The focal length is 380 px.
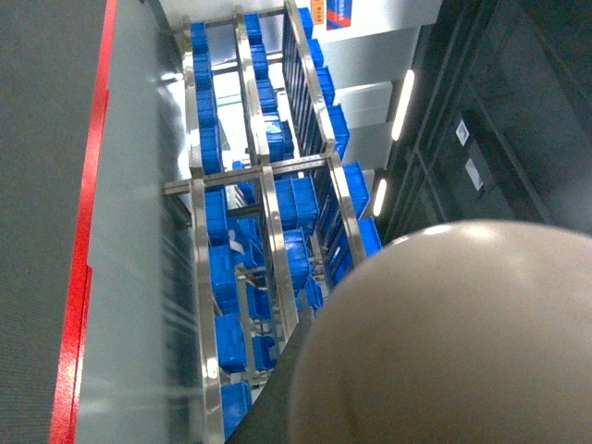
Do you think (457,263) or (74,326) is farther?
(74,326)

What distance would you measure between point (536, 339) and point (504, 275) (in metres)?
0.02

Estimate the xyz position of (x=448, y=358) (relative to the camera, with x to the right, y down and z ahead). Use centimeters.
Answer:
(2.9, 2.6, 7.5)

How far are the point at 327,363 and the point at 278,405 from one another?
0.073 ft

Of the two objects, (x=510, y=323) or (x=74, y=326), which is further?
(x=74, y=326)

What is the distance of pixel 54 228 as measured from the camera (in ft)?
1.20

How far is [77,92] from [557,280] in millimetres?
521

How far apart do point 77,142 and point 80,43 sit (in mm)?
137

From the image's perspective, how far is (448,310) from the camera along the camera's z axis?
0.264 feet

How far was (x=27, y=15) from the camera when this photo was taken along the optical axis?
0.36 meters

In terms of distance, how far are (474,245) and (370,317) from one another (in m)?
0.03

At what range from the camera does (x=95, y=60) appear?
51.8cm

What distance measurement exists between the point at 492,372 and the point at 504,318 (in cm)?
1.1

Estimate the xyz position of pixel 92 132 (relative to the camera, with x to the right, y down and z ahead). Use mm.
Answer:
(-281, -129, 488)

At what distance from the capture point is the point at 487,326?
7.6 centimetres

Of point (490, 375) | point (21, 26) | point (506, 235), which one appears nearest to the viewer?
point (490, 375)

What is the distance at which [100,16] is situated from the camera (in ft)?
1.84

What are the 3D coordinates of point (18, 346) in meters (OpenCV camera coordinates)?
(-0.217, 0.088, 0.279)

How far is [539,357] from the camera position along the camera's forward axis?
70 mm

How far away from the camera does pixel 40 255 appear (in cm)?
33.7

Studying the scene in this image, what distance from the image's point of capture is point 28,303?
306 mm

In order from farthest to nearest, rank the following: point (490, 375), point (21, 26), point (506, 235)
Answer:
point (21, 26) → point (506, 235) → point (490, 375)

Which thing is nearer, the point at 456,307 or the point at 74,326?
the point at 456,307
